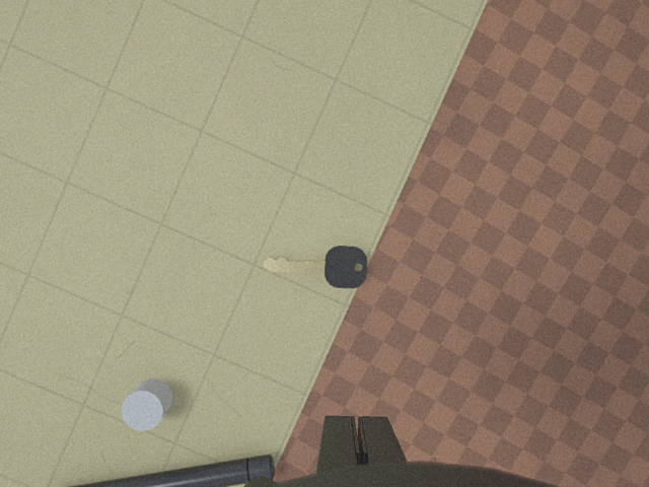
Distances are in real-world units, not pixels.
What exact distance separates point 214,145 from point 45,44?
0.087 m

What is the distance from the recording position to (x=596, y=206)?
26.6 centimetres

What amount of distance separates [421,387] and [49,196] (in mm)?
193

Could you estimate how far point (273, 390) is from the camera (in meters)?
0.268

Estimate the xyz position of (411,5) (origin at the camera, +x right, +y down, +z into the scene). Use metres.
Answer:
(0.039, -0.107, 0.257)

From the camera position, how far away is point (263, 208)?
26.2 centimetres

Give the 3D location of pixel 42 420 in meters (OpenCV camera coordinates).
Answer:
(-0.131, 0.082, 0.266)

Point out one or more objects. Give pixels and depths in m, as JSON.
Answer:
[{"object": "cap", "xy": [146, 405], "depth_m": 0.248}, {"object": "marker", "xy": [200, 475], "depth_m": 0.259}, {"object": "key", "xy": [331, 266], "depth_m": 0.261}]

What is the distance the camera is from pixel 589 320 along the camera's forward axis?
0.270 metres

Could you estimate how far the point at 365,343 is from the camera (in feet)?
0.878

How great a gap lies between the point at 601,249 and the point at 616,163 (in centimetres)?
4.0

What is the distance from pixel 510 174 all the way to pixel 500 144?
1.4cm

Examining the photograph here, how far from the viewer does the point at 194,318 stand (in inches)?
10.41

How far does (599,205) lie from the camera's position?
0.266 metres

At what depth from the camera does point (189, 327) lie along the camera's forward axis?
0.265 meters
